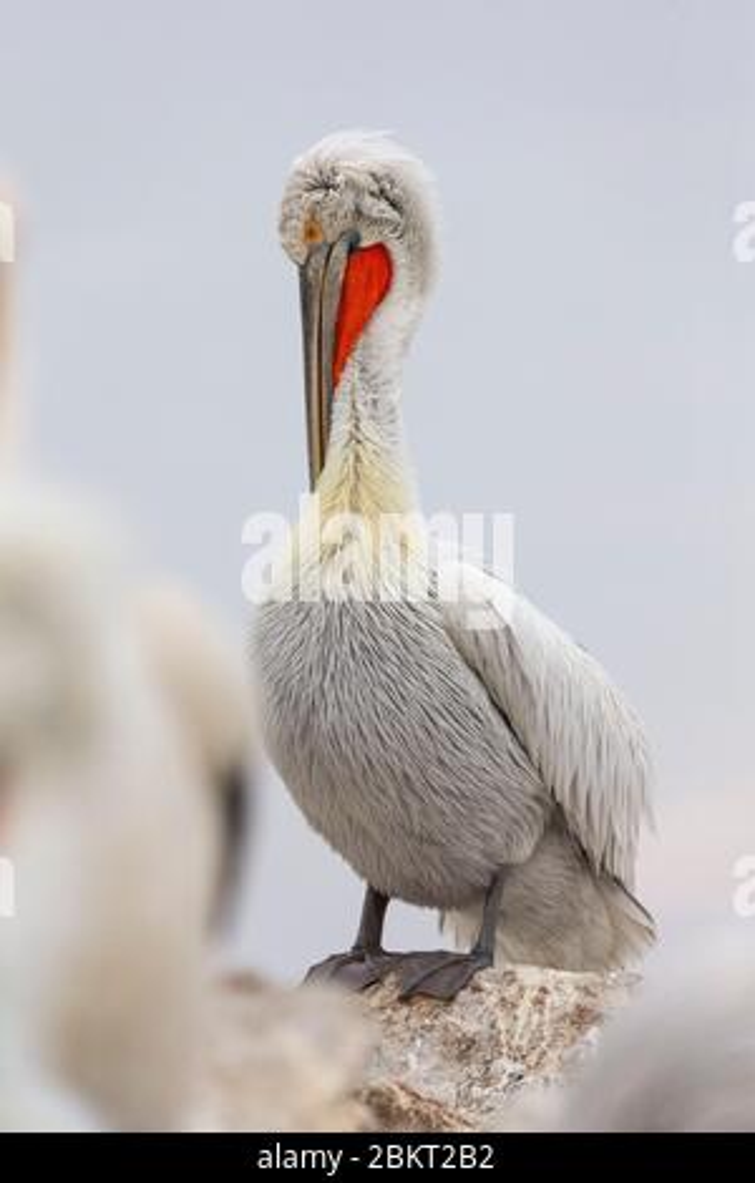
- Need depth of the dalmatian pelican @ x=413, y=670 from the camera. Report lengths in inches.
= 156.0
